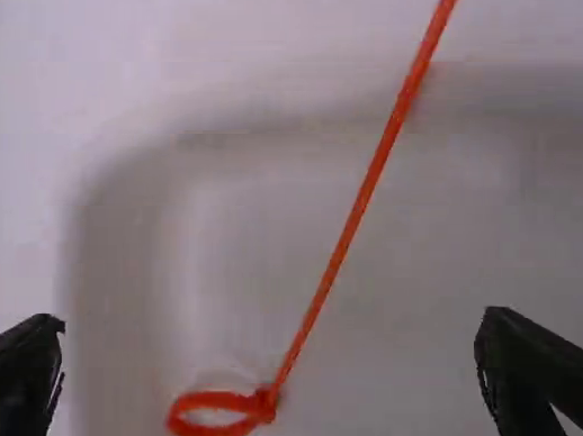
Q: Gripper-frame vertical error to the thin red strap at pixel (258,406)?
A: 7.1 cm down.
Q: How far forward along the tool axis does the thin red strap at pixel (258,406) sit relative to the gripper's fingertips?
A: Approximately 3.5 cm.
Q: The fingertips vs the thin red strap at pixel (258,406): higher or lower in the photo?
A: Higher.
